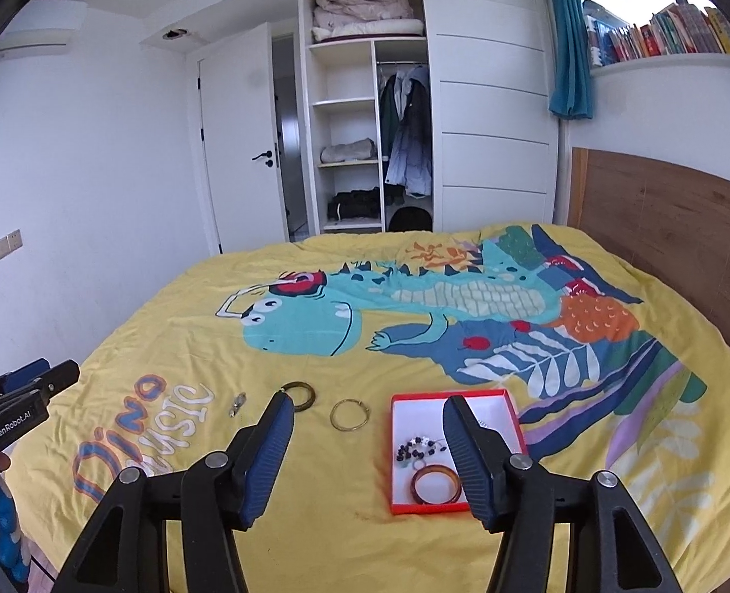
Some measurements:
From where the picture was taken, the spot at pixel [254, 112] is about 1.74 meters away.
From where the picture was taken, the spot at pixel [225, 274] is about 1.19 meters away.
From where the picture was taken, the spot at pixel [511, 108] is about 1.33 meters away.
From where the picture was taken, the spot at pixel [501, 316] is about 0.75 meters away.
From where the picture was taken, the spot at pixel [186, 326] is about 0.83 meters away.
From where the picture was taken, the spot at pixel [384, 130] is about 1.59 meters away.
